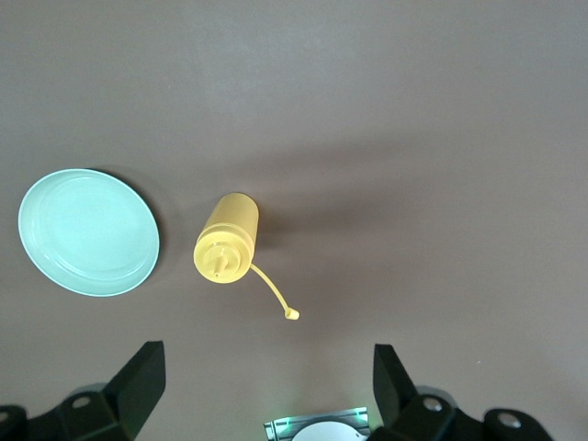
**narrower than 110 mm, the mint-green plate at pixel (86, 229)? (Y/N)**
N

